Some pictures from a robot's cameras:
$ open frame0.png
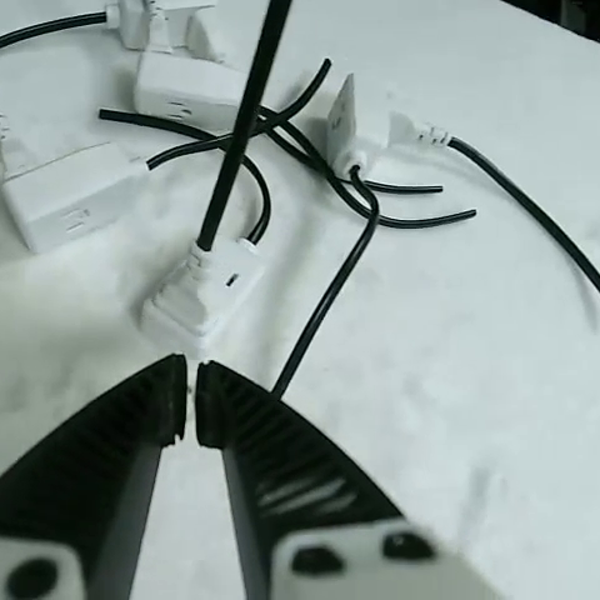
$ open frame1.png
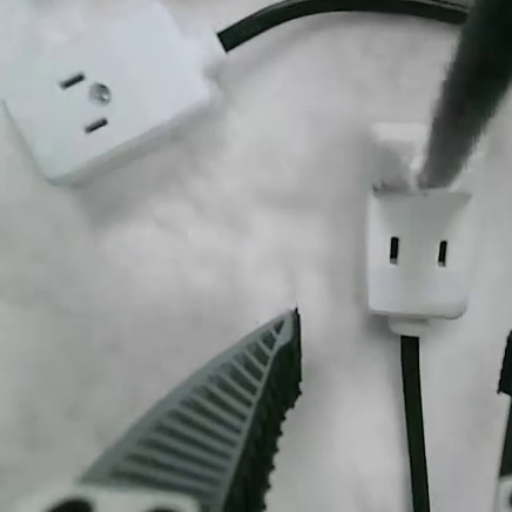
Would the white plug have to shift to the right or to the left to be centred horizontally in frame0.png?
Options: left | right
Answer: right
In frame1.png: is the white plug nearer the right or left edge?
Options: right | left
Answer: left
